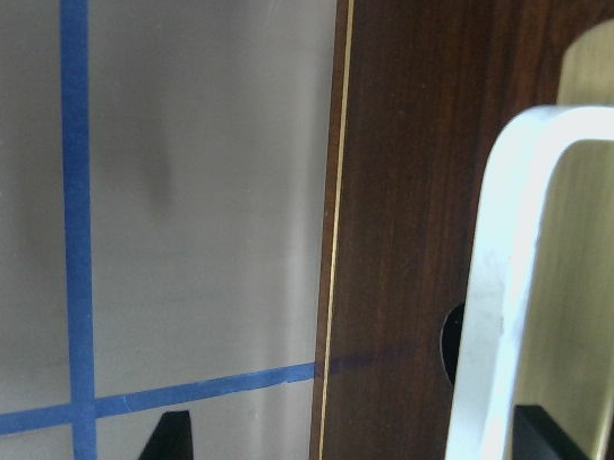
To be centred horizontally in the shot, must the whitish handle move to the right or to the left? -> left
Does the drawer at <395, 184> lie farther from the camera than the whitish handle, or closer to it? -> farther
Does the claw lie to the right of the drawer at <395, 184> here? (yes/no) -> no
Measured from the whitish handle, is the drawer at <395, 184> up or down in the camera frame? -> up
